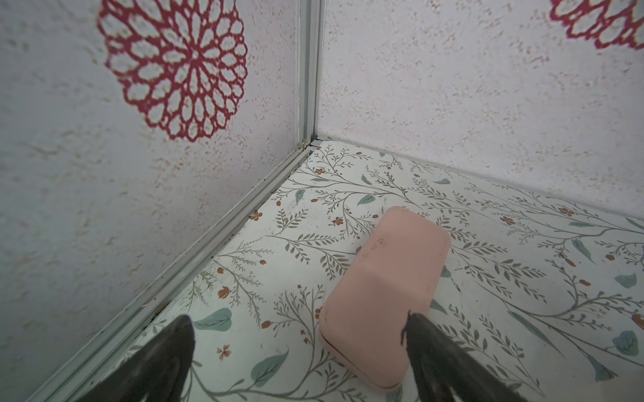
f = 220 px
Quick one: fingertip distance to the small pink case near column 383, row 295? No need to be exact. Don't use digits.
one hundred seventeen millimetres

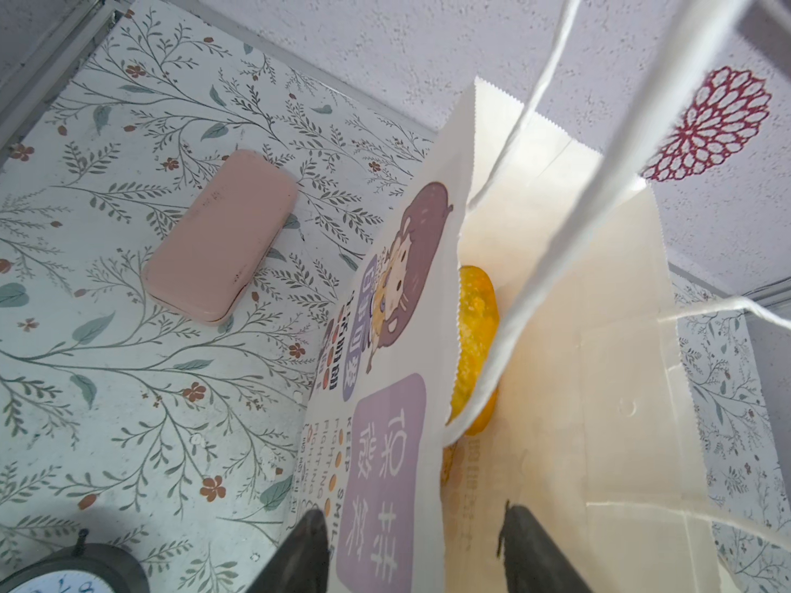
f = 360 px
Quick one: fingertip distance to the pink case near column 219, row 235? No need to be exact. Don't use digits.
three hundred twenty millimetres

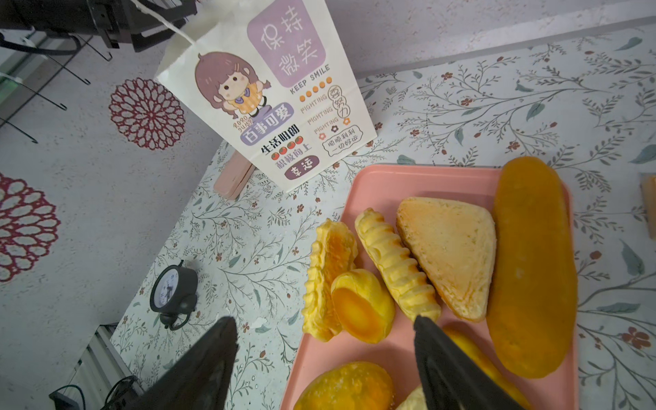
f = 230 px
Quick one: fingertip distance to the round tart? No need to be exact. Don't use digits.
one hundred sixty-eight millimetres

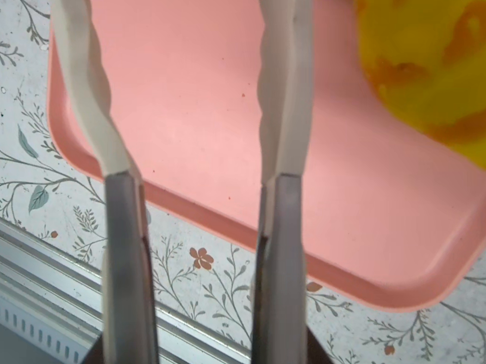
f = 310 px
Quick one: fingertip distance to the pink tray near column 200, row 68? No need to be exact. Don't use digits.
one hundred thirty-one millimetres

